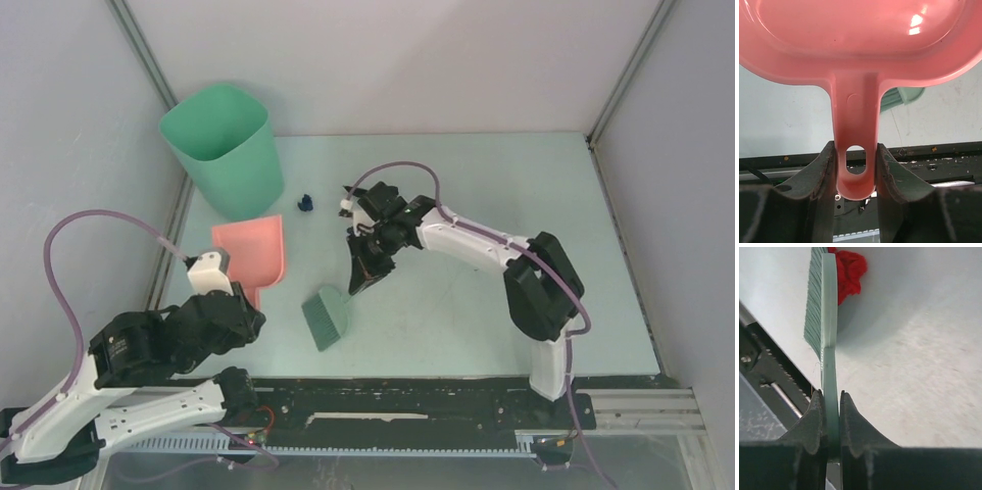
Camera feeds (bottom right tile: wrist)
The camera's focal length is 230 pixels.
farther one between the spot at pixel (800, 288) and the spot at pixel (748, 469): the spot at pixel (800, 288)
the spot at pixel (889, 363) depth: 238 mm
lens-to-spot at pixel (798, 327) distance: 284 mm
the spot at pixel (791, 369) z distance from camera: 338 mm
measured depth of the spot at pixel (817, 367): 300 mm
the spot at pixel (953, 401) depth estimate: 221 mm
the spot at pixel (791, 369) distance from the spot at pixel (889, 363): 165 mm
